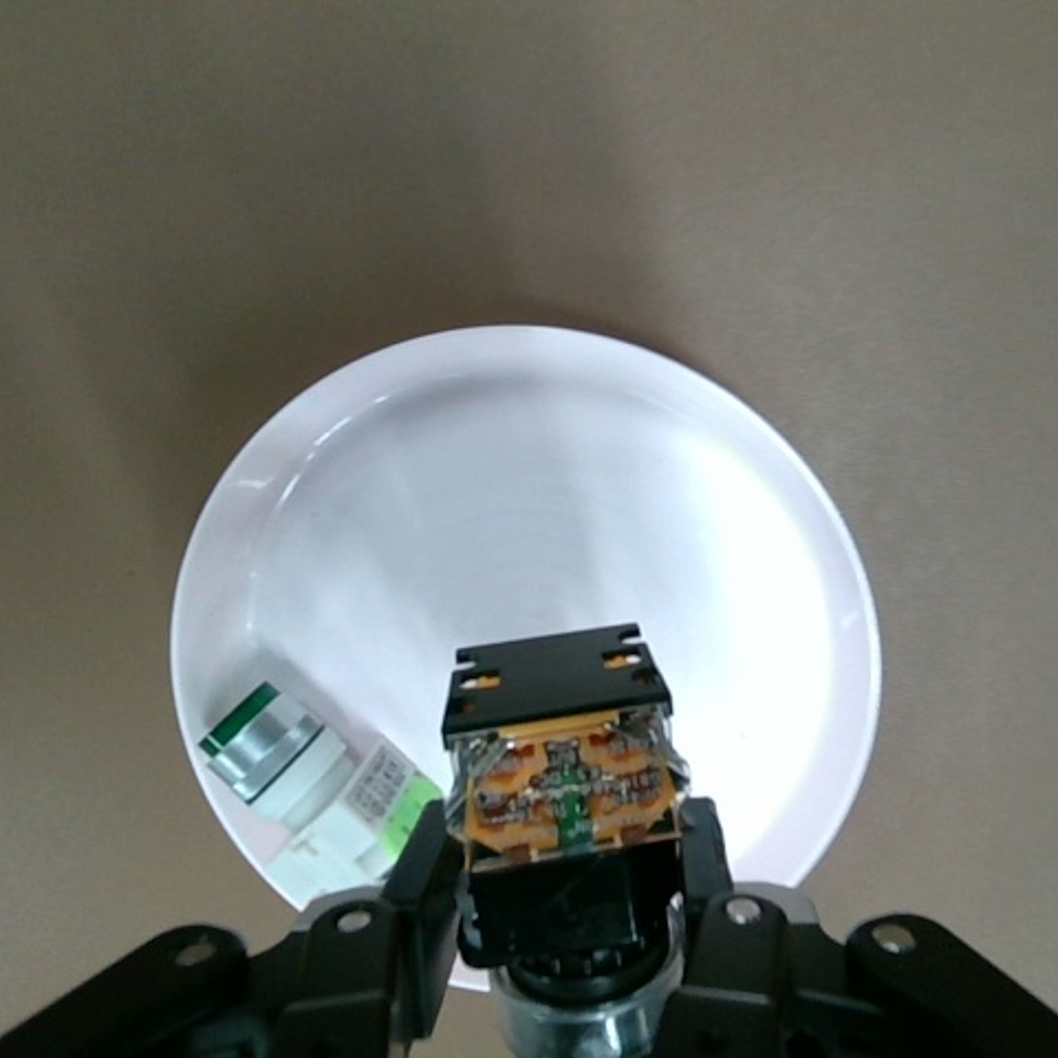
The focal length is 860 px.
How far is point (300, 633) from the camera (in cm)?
23.6
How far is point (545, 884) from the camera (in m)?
0.130
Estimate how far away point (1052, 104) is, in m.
0.208
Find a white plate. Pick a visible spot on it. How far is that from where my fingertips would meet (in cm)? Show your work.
Where the fingertips would meet: pixel (568, 843), depth ≈ 16.4 cm
White plate: pixel (483, 483), depth ≈ 22.8 cm
Ahead = object depth − fingertip depth = 22.8 − 16.4 = 6.4 cm
Right of the fingertips ≈ -2.7 cm
Down from the fingertips ≈ -7.3 cm
Total distance = √(ahead² + right² + down²) = √(6.4² + (-2.7)² + (-7.3)²) = 10.1 cm
